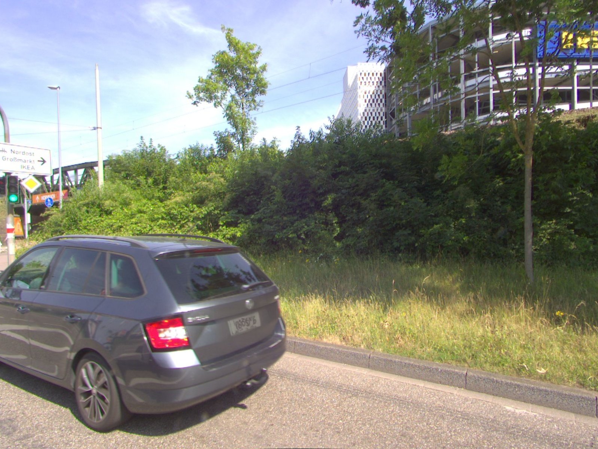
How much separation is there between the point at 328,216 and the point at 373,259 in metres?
2.33

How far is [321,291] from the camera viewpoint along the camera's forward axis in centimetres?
740

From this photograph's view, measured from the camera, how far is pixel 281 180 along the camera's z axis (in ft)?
42.0

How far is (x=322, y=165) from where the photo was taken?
12952mm

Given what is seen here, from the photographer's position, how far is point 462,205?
410 inches

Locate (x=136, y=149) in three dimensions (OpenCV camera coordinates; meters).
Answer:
(-11.65, -5.17, 26.41)

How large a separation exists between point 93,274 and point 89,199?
16448mm

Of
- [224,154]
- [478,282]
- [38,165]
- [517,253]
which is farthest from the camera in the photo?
[224,154]

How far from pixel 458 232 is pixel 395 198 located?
6.53 ft

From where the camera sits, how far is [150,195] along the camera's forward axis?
19910mm

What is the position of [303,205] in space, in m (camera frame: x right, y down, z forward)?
(0.15, -0.57, 11.66)

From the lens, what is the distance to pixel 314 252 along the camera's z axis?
422 inches

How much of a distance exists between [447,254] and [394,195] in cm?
263

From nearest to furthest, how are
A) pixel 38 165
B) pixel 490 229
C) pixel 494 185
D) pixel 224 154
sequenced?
pixel 490 229 < pixel 494 185 < pixel 38 165 < pixel 224 154

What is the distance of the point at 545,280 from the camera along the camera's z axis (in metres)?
7.22

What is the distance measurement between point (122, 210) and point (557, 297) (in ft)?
54.0

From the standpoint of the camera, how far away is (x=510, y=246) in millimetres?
9383

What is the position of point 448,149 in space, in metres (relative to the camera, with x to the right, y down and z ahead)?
(4.96, -2.41, 12.24)

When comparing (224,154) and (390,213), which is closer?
(390,213)

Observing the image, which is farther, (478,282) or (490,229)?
(490,229)

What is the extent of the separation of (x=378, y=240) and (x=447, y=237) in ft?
5.92

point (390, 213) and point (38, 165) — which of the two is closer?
point (390, 213)

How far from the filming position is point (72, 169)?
1695 inches
